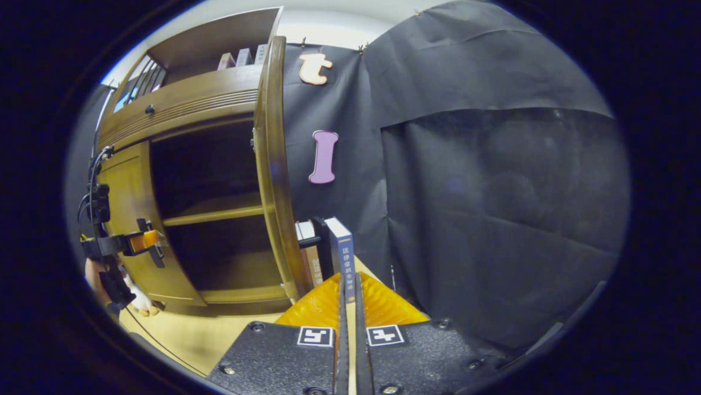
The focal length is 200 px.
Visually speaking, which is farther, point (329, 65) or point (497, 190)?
point (329, 65)

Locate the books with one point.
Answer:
(335, 249)

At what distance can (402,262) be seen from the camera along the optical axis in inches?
44.09

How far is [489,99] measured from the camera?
398 mm

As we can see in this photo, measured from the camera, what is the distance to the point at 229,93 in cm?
20.0

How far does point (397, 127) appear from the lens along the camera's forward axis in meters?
0.930

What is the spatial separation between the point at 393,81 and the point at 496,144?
68.8 centimetres

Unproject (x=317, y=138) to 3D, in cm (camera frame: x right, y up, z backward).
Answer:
(-18.8, 38.8, -104.2)

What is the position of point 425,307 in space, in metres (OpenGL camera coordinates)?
(0.449, -0.735, -0.897)

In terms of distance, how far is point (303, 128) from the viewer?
1008 mm

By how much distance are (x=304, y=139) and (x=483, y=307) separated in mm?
1304

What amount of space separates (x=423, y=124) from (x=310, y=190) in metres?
0.733

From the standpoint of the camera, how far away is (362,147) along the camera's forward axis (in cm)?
114.9

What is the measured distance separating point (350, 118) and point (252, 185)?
2.745 feet

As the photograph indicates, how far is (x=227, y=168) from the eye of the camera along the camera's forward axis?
48.2cm

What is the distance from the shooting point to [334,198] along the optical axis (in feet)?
3.789

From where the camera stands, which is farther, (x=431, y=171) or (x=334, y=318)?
(x=431, y=171)

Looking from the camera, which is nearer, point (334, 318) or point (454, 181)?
point (334, 318)
